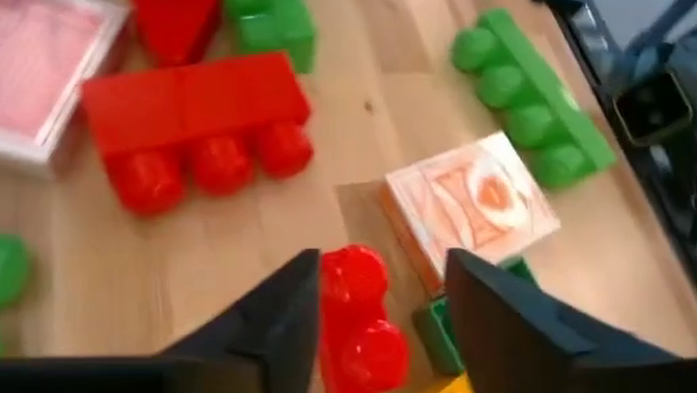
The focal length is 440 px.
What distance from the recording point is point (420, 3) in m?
0.321

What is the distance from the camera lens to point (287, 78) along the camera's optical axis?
21.9 centimetres

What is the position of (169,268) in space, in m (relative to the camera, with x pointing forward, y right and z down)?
(0.196, -0.080, 0.032)

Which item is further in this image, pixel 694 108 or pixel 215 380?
pixel 694 108

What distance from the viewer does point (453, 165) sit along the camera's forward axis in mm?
248

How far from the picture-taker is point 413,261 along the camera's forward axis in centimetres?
23.3

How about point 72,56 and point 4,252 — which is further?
point 72,56

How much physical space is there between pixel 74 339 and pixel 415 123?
208mm

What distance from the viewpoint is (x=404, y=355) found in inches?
7.06

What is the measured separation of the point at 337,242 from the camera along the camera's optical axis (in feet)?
0.743

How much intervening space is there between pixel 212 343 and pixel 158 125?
0.496 ft

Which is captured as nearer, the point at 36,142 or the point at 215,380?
the point at 215,380

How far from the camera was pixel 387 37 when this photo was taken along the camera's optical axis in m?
0.296

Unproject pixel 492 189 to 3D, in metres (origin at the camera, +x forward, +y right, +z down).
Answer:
(0.250, 0.082, -0.004)

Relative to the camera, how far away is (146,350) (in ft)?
0.595

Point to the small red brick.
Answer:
(355,321)

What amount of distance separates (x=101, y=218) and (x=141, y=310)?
46 mm

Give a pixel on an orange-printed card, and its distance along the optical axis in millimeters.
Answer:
(488, 204), 245 millimeters

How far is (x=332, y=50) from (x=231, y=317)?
234mm
